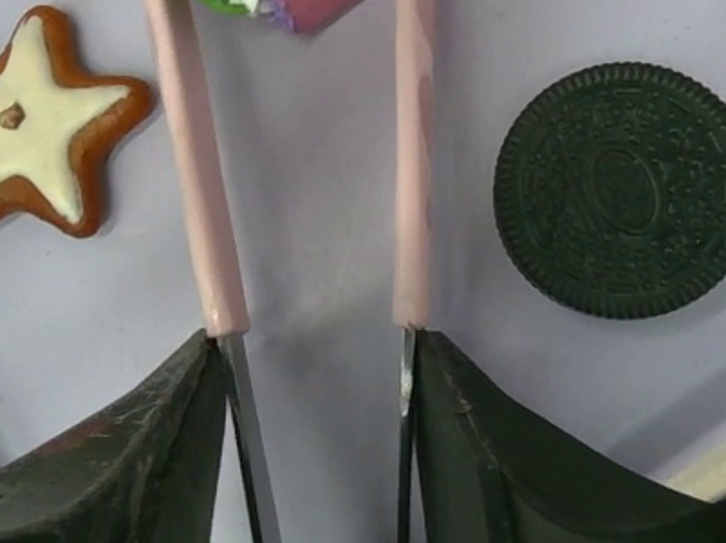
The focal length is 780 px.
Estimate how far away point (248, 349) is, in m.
0.159
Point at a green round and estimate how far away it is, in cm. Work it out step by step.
Position in the image: (623, 170)
Edges: (625, 64), (625, 318)
Apparent size = 318 - 64 = 254 px
Physical size ≈ 4.6 cm
Depth = focal length · physical size / apparent size = 780 · 4.6 / 254 = 14.1 cm
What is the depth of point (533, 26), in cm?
15.4
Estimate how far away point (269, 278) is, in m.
0.159
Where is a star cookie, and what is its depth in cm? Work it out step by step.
Position in the image: (38, 116)
Edges: (34, 216), (40, 6)
Apparent size = √((40 - 34)² + (216 - 6)²) = 210 px
Physical size ≈ 4.4 cm
Depth = focal length · physical size / apparent size = 780 · 4.4 / 210 = 16.3 cm
